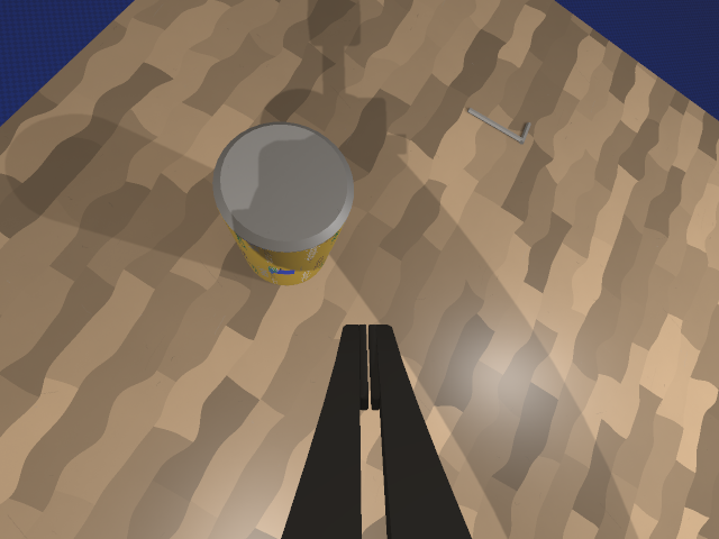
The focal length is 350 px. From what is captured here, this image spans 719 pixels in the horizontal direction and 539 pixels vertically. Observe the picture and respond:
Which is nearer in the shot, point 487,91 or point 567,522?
point 567,522

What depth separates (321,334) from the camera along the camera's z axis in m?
0.272

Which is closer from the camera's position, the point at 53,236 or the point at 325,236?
the point at 325,236

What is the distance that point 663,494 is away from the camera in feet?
1.001

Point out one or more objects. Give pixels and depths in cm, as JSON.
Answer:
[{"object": "can", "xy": [283, 199], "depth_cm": 16.0}, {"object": "hex key", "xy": [500, 127], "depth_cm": 33.7}]

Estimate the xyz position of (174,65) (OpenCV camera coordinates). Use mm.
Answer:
(-153, -169, 288)

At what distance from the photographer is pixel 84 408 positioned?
0.232 meters

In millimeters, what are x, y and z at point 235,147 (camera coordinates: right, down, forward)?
(-57, -56, 160)

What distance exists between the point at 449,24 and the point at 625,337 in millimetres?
353

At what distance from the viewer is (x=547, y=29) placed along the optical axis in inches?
14.91

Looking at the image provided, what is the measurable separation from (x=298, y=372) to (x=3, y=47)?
1.629 meters

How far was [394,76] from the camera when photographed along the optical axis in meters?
0.329

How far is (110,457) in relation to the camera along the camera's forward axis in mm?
230

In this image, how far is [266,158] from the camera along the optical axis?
0.530 feet

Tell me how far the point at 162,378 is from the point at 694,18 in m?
2.896

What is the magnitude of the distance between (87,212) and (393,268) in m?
0.236

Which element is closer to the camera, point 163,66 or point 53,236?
point 53,236

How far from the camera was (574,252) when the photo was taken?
333 mm
